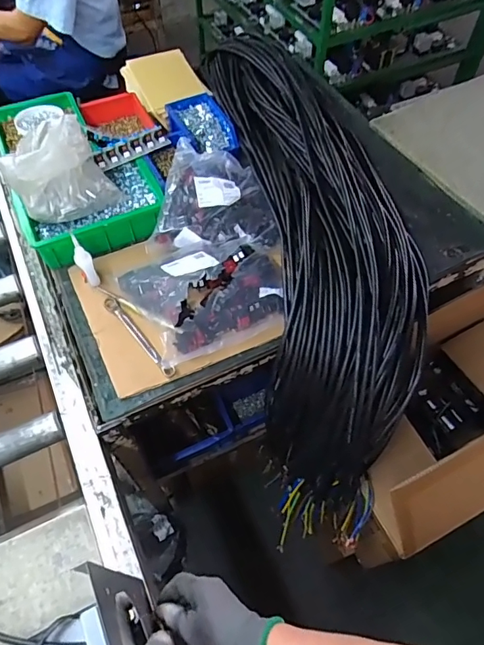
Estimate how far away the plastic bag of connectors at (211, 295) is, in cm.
75.6
